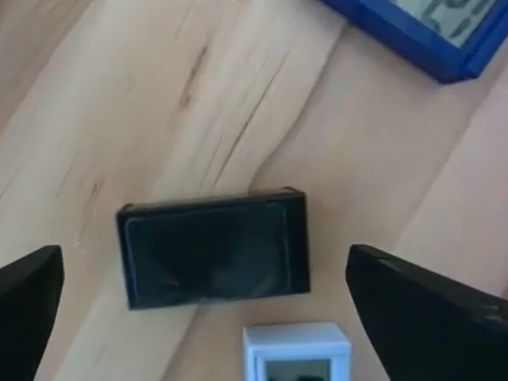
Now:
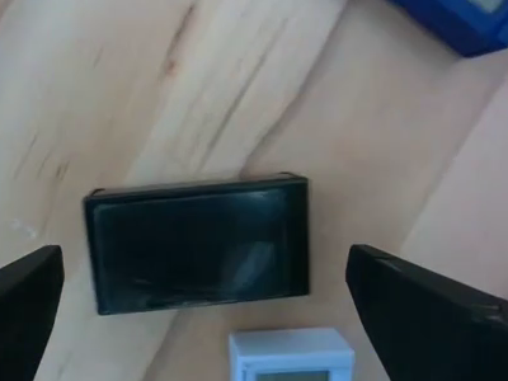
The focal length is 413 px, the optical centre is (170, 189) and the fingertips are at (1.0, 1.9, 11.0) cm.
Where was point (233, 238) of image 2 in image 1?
[241, 245]
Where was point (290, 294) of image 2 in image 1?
[293, 291]
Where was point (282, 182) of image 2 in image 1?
[283, 196]
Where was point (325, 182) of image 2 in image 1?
[324, 193]
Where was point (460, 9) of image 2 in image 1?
[432, 44]
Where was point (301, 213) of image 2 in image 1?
[301, 223]
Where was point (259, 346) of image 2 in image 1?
[268, 337]
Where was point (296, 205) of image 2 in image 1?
[296, 215]
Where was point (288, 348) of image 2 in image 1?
[294, 339]
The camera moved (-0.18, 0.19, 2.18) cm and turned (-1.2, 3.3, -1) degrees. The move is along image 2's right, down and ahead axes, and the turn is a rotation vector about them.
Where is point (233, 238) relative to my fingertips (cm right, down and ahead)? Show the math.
Same point in image 1: (241, 245)
Lens distortion: small
With the camera's turn undone = (241, 245) rotated by (1.2, -3.3, 1) degrees = (216, 237)
Parallax in x = 216 - 233 = -17 px
Pixels from centre = 216 - 170 = 46 px
Depth = (focal length * move right - pixels from centre * move ahead) / parallax = (413 * (-0.18) - 46 * 2.18) / (-17) = (-74.34 - 100.28) / (-17) = -174.62 / (-17) = 10.3 cm
Right of the camera = (x - centre x) * depth / focal length = (233 - 170) * 10.3 / 413 = 1.6 cm
Down from the camera = (y - centre y) * depth / focal length = (238 - 189) * 10.3 / 413 = 1.2 cm
Offset = (right, down, depth) - fingertips = (1.6, 1.2, 10.3) - (1.0, 1.9, 11.0) = (0.6, -0.7, -0.7) cm
If I closed now, would that point be between the fingertips? yes
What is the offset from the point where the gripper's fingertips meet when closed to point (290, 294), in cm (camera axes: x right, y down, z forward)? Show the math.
Same point in image 1: (293, 291)
Lens distortion: small
With the camera's turn undone = (293, 291) rotated by (1.2, -3.3, 1) degrees = (265, 282)
Parallax in x = 265 - 290 = -25 px
Pixels from centre = 265 - 170 = 95 px
Depth = (focal length * move right - pixels from centre * move ahead) / parallax = (413 * (-0.18) - 95 * 2.18) / (-25) = (-74.34 - 207.1) / (-25) = -281.44 / (-25) = 11.3 cm
Right of the camera = (x - centre x) * depth / focal length = (290 - 170) * 11.3 / 413 = 3.3 cm
Down from the camera = (y - centre y) * depth / focal length = (294 - 189) * 11.3 / 413 = 2.9 cm
Offset = (right, down, depth) - fingertips = (3.3, 2.9, 11.3) - (1.0, 1.9, 11.0) = (2.3, 1.0, 0.3) cm
If I closed now, would that point be between the fingertips? maybe
